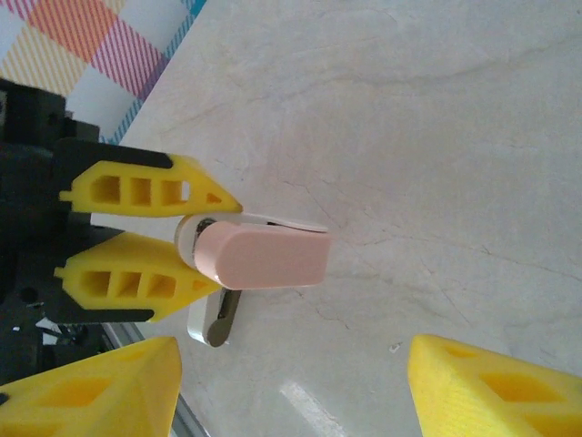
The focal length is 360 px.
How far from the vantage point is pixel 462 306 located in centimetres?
24.0

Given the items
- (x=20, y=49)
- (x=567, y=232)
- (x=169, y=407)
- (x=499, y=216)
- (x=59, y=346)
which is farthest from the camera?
(x=20, y=49)

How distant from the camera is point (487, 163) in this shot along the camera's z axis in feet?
0.85

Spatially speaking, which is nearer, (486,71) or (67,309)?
(67,309)

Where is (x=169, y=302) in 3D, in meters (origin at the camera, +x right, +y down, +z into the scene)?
(-0.048, 0.034, 0.145)

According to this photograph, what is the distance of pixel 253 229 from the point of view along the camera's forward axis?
12.5 cm

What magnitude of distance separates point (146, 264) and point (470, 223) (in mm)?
219

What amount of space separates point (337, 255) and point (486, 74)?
0.19m

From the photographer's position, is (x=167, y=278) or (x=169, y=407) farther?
(x=167, y=278)

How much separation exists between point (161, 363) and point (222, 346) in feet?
0.89

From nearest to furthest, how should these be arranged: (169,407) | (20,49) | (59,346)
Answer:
(169,407) → (59,346) → (20,49)

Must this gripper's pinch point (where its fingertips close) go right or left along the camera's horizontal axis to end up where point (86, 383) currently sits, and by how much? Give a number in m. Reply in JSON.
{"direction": "left", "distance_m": 0.041}

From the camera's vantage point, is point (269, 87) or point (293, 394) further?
point (269, 87)

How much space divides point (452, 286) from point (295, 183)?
0.17 meters

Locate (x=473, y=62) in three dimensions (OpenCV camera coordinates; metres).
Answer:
(0.153, -0.129, 0.291)

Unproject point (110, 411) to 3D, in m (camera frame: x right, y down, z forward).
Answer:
(-0.030, 0.033, 0.060)

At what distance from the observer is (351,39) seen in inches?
14.61

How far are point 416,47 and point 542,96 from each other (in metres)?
0.12

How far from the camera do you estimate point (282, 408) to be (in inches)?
11.24

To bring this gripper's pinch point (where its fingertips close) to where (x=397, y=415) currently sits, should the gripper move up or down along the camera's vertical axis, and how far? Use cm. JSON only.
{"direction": "down", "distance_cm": 9.8}

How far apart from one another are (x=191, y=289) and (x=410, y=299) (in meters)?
0.17

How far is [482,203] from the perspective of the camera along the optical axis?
0.832ft

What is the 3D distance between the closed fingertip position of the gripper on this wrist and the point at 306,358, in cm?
21.0

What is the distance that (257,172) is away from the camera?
383mm

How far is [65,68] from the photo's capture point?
1.741ft

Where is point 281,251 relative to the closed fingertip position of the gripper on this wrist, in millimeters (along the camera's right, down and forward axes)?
(-3, -23, 41)

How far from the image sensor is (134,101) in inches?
24.32
